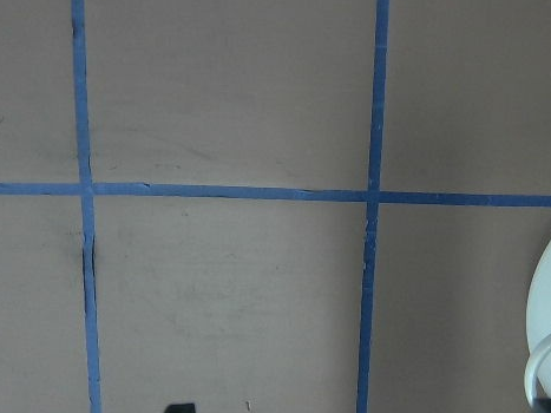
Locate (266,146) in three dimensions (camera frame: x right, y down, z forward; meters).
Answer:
(-0.008, -0.049, 0.454)

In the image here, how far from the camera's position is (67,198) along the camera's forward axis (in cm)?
47.5

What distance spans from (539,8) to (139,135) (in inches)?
13.29

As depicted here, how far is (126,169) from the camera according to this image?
46.6 cm

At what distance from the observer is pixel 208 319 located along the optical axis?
482 millimetres

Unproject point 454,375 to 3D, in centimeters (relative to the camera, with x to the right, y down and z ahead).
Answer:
(16.0, 15.1, 47.4)

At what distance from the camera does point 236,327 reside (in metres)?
0.48

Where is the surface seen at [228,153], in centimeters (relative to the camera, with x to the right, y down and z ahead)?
(-3.9, -4.3, 45.7)

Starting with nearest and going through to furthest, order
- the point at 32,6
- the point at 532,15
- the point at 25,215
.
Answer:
the point at 532,15 → the point at 32,6 → the point at 25,215

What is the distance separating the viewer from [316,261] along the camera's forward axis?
46.6 cm

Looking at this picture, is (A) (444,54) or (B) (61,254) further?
(B) (61,254)

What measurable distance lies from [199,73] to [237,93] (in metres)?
0.03

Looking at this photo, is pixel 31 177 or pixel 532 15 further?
pixel 31 177

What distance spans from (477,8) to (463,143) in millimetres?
106

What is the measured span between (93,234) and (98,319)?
76 mm

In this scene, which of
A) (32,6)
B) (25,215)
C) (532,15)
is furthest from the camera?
(25,215)

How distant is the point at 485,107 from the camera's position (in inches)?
17.13

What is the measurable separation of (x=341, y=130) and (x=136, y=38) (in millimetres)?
180

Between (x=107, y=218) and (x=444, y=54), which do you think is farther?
(x=107, y=218)

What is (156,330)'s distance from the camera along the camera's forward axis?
0.49 meters

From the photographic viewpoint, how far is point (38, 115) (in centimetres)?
46.5

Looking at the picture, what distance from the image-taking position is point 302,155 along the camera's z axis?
453mm

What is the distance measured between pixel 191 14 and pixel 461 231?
0.28 metres
